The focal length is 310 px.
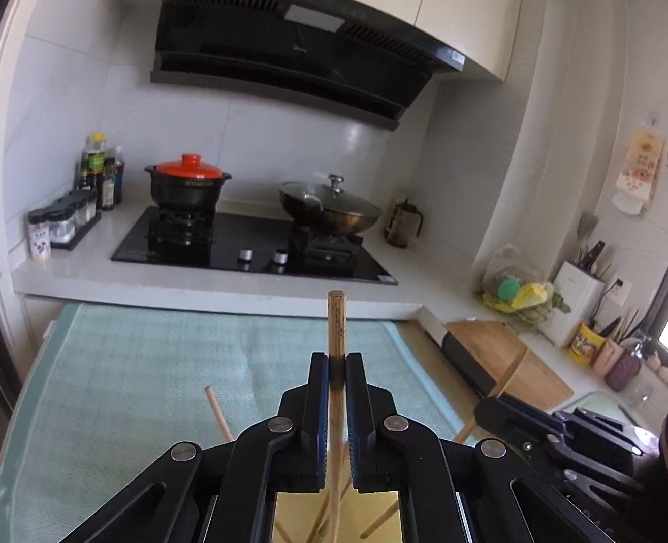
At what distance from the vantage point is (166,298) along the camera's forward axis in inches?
22.69

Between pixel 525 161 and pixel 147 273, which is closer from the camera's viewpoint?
pixel 147 273

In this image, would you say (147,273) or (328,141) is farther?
(328,141)

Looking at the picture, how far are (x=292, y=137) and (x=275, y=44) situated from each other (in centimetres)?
37.6

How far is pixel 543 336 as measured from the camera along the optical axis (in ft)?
2.786

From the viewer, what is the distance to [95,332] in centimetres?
46.0

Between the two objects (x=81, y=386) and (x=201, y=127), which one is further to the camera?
(x=201, y=127)

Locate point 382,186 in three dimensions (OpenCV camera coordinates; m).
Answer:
(0.204, -0.359, 1.275)

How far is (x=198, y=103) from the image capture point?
0.902 meters

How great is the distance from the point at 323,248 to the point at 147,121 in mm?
766

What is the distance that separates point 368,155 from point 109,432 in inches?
47.48

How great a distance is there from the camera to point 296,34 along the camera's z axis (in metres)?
0.732

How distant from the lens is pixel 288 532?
25.1cm

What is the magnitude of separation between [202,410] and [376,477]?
0.439 m

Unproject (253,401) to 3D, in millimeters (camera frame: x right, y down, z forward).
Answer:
(-131, 208, 465)

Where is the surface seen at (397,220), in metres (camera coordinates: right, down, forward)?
(0.255, -0.208, 1.239)

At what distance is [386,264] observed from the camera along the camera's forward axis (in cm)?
102.7

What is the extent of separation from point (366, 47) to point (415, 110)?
1.430ft

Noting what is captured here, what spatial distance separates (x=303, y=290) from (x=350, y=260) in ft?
0.868

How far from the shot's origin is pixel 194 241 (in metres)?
0.775

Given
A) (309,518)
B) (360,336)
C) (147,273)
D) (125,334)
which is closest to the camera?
(309,518)

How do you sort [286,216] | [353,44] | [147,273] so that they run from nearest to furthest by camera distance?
[147,273] < [353,44] < [286,216]

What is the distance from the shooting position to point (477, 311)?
86.6 centimetres
